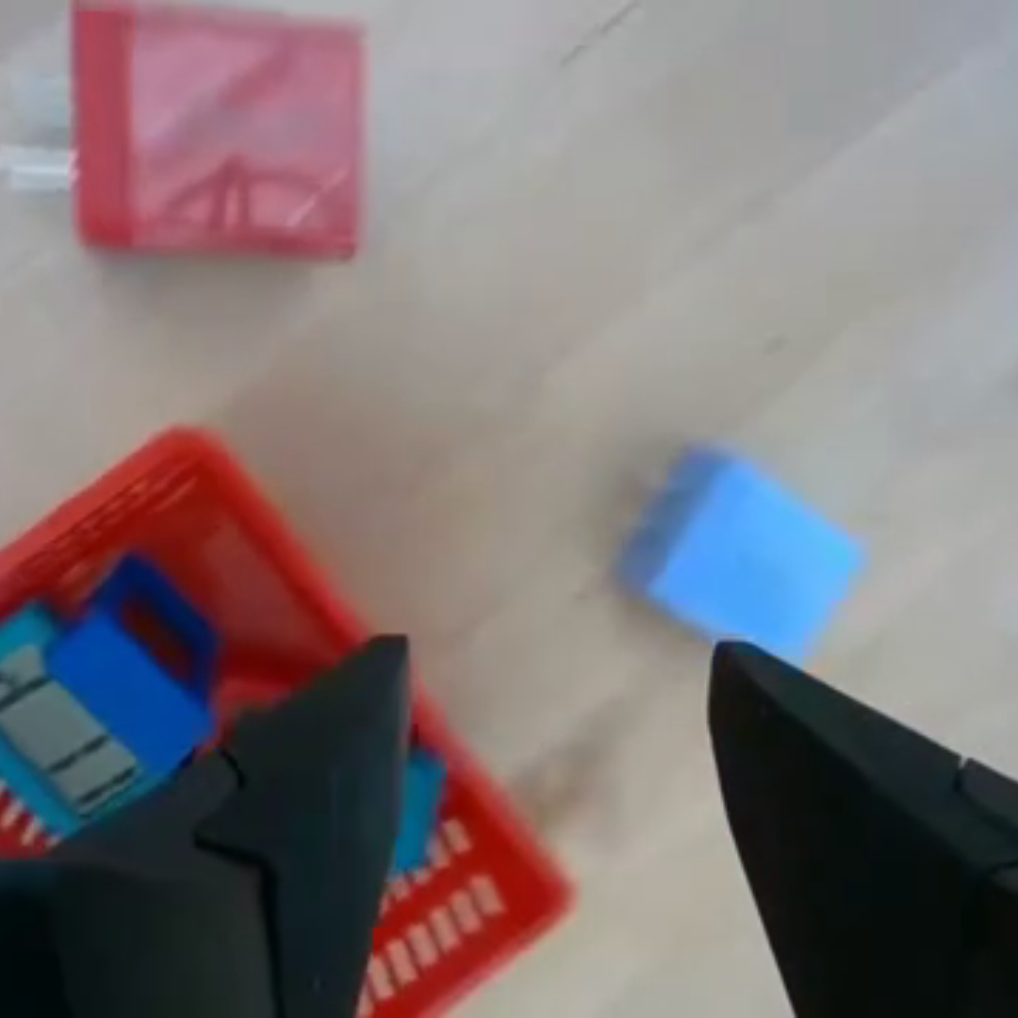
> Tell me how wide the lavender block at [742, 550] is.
6.1cm
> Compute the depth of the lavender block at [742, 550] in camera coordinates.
Its depth is about 25.7cm.
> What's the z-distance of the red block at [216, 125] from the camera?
Depth: 17.8cm.
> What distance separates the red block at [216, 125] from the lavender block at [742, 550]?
I'd say 17.1cm.
